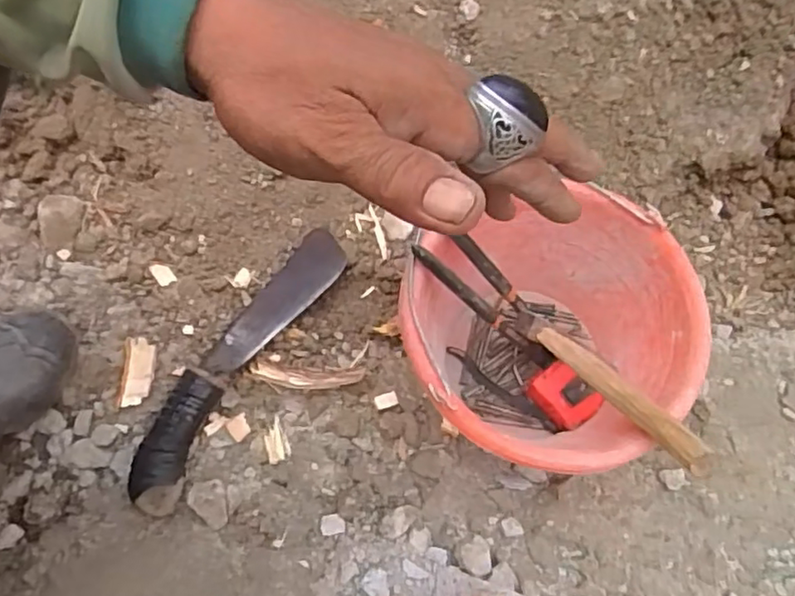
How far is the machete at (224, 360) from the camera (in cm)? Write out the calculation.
Edges: (329, 230), (134, 505)
Physical size ≈ 33.3 cm
Size in pixels = √((329 - 134)² + (505 - 230)²) = 337 px
Focal length ≈ 620 px
Distance = focal length × physical size / size in pixels = 620 × 33.3 / 337 = 61.3 cm
